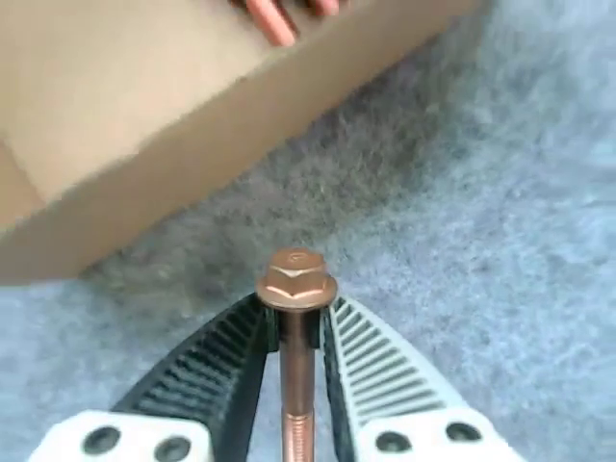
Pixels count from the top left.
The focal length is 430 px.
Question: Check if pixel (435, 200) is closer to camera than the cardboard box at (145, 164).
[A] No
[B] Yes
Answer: A

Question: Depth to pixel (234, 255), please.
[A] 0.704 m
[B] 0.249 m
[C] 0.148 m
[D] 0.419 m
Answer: C

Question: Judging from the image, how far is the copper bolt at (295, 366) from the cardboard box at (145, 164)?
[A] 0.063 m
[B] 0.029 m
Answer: A

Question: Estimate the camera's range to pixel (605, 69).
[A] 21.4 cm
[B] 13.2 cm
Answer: B

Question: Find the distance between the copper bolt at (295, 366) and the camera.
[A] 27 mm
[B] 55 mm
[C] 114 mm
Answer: C

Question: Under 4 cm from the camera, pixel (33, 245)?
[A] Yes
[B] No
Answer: B

